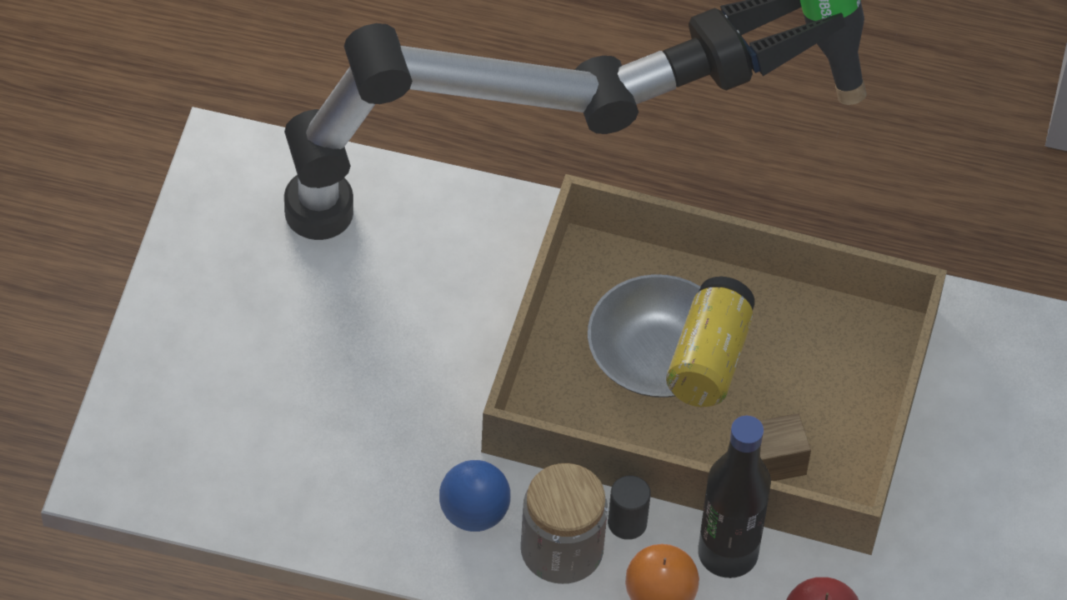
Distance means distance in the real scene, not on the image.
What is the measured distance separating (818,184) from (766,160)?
0.252 feet

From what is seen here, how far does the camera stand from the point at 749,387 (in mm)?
3747

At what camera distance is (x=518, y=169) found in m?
4.901

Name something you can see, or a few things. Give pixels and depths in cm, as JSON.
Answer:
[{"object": "cylinder", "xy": [628, 507], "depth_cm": 359.9}, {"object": "bowl", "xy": [640, 331], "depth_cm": 377.5}]

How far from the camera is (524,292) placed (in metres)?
3.715

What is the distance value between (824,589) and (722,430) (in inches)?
9.56

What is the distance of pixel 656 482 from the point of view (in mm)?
3650

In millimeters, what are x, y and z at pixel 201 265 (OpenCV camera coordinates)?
(-341, -35, 3810)

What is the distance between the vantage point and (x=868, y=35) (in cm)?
504.2

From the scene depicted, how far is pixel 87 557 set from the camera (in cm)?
456.0

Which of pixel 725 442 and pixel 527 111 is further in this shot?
pixel 527 111

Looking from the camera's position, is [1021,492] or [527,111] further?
[527,111]

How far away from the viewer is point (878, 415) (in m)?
3.734

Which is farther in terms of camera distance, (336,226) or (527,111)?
(527,111)

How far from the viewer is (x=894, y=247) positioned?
485.3 cm

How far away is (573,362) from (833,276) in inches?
11.10

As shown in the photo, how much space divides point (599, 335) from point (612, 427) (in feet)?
0.326

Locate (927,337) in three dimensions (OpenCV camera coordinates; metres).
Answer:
(0.393, 0.038, 3.701)
